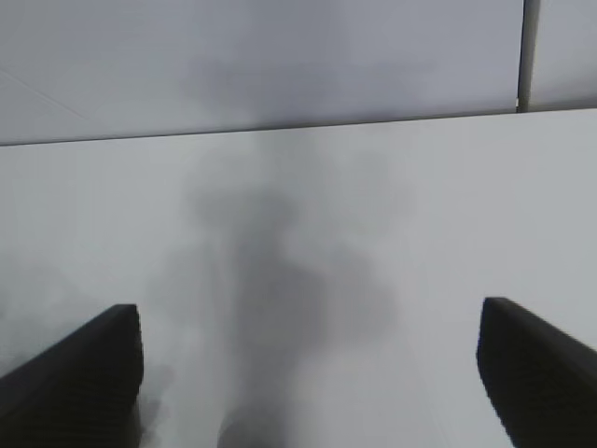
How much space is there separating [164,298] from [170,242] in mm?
62

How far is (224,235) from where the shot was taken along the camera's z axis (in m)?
0.49

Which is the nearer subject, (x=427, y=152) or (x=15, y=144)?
(x=427, y=152)

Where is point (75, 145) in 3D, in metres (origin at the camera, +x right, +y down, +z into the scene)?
(-0.299, -0.084, 0.629)

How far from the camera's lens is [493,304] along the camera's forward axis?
111 mm

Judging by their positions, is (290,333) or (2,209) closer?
(290,333)

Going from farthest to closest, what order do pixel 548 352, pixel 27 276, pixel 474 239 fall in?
pixel 27 276
pixel 474 239
pixel 548 352

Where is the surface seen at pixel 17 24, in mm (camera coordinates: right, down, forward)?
(-257, -167, 429)

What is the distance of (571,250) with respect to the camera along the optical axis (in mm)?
377

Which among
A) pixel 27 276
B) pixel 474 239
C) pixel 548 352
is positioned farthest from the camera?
pixel 27 276

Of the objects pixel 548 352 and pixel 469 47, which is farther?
pixel 469 47

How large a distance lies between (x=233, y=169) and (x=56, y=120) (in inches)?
9.25

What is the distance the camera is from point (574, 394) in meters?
0.08

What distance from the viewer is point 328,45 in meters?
0.42

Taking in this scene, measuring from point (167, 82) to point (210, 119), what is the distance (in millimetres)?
70

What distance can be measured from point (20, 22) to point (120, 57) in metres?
0.09

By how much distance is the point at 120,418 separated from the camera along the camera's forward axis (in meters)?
0.11

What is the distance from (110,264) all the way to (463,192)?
382mm

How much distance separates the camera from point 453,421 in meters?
0.35

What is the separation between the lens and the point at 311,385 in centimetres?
39.7

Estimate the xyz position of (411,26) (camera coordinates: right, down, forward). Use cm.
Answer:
(9.6, -15.4, 39.9)

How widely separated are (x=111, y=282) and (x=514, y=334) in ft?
1.60

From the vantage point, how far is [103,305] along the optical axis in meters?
0.51
